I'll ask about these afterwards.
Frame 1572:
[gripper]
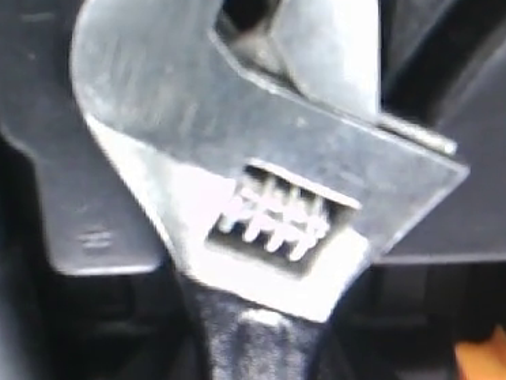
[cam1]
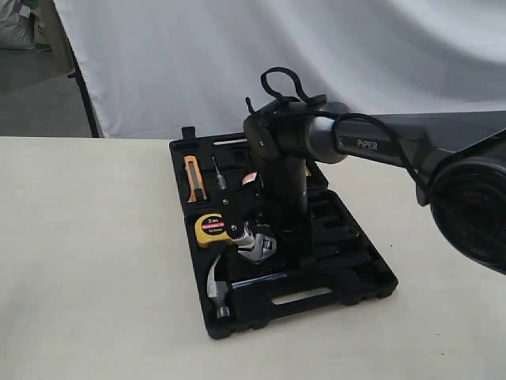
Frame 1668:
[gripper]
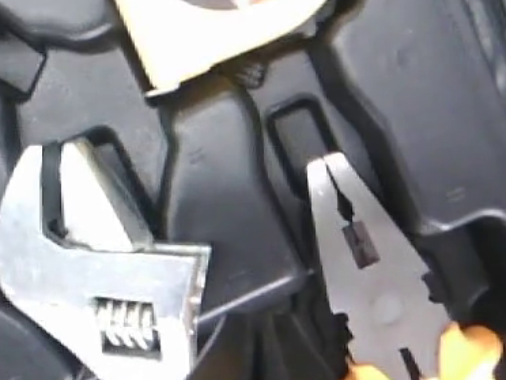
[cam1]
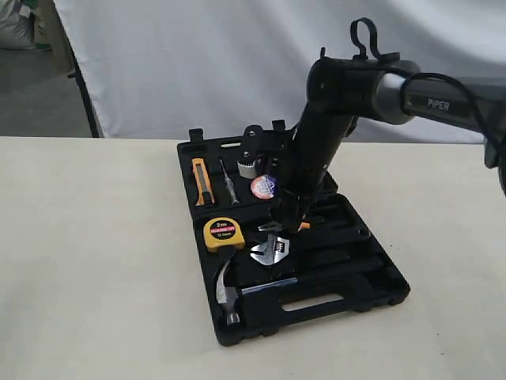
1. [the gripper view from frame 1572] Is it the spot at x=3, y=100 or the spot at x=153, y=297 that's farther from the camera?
the spot at x=153, y=297
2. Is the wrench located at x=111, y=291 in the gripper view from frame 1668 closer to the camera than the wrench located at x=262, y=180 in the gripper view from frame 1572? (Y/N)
N
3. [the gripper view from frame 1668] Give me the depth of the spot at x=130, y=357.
approximately 156 mm
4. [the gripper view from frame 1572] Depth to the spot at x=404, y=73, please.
approximately 97 mm
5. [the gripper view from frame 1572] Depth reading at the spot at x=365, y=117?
approximately 90 mm
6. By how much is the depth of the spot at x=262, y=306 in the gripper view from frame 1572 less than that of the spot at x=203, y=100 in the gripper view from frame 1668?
59 mm
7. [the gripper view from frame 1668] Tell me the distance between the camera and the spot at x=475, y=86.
approximately 162 mm
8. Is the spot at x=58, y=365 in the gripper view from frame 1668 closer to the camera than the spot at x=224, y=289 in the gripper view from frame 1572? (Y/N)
N
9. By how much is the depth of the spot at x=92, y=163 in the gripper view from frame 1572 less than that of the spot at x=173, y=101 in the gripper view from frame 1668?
66 mm
